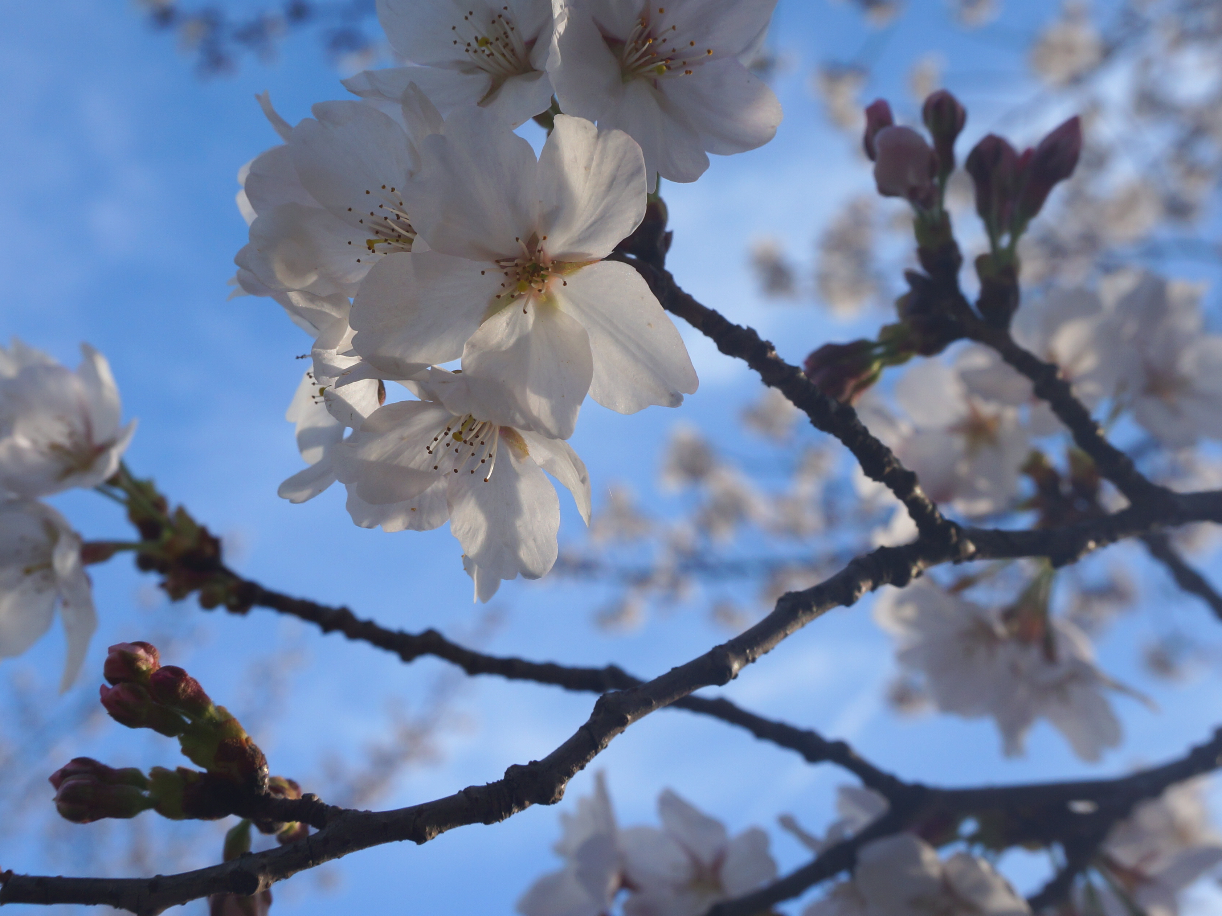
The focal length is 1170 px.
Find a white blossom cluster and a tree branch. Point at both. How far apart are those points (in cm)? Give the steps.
White blossom cluster: at (504, 213), depth ≈ 12.1 cm
Tree branch: at (798, 394), depth ≈ 13.0 cm
Difference across the image ≈ 3.8 cm
Depth difference = 13.0 - 12.1 = 0.9 cm
Distance = √(difference across the image² + depth difference²) = √(3.8² + 0.9²) = 3.9 cm
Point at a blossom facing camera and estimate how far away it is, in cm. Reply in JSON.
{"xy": [525, 278], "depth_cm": 12.8}
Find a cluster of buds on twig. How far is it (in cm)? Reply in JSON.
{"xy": [197, 742], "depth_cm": 11.8}
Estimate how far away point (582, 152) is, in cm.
12.1
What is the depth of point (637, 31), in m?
0.139
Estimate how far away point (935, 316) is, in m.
0.171
